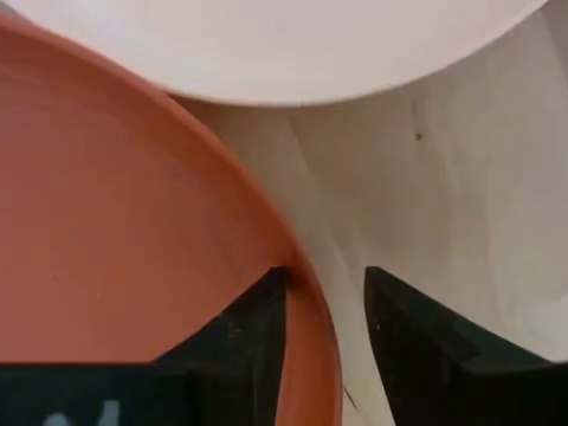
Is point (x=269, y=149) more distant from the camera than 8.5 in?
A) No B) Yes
A)
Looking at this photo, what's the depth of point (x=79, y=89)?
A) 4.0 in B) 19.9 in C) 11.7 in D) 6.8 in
A)
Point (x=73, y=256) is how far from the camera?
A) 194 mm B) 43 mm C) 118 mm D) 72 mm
C)
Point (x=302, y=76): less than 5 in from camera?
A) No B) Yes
B)
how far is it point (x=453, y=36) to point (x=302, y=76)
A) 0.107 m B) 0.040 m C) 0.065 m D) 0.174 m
B)
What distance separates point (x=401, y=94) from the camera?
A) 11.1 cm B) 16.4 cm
A)
